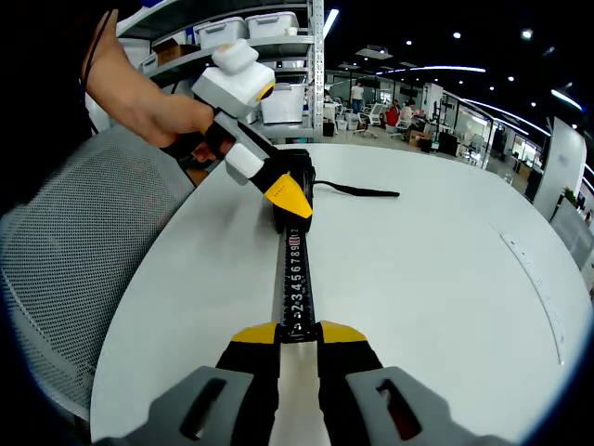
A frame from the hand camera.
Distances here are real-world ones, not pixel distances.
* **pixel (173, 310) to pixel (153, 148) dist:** 0.284 meters.
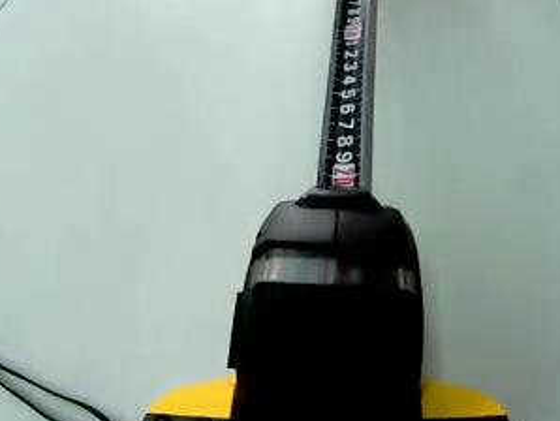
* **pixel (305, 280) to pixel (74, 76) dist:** 0.245 meters.
